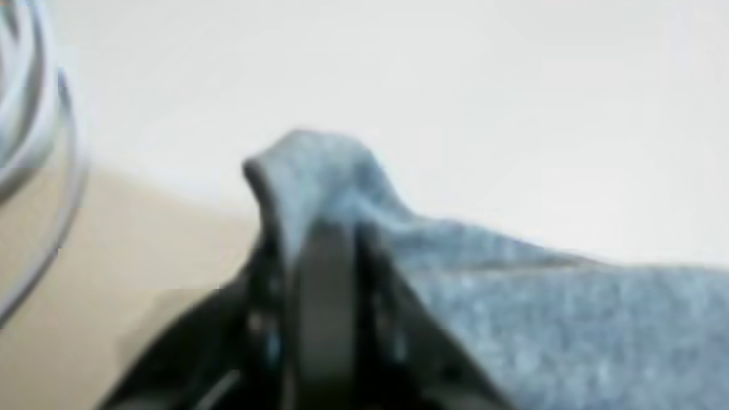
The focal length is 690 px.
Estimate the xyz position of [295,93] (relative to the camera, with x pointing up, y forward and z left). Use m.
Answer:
(0.031, 0.205, 0.021)

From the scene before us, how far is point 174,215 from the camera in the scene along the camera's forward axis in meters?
0.195

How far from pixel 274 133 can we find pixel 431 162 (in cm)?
4.6

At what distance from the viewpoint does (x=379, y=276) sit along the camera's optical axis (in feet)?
0.349

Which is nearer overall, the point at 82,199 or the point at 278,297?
the point at 278,297

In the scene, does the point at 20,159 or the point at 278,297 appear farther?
the point at 20,159

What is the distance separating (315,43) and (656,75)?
0.097 m

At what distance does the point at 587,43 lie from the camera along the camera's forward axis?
0.688 feet

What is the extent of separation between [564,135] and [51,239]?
15.0 cm

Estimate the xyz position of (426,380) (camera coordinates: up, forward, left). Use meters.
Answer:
(-0.022, 0.084, -0.008)

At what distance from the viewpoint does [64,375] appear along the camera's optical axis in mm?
183

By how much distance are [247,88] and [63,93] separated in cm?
5.6

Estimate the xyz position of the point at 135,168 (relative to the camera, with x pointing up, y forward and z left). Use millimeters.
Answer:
(10, 199, 67)

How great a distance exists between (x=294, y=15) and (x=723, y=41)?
0.401 feet

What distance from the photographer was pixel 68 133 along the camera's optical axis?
0.202m

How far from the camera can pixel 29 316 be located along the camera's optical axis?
0.615ft

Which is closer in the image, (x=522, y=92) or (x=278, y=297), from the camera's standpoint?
(x=278, y=297)

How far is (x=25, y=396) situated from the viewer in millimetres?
181

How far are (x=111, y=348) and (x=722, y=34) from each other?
0.194 metres

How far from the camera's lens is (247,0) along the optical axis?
213mm

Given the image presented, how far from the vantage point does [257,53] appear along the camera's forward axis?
0.683 feet
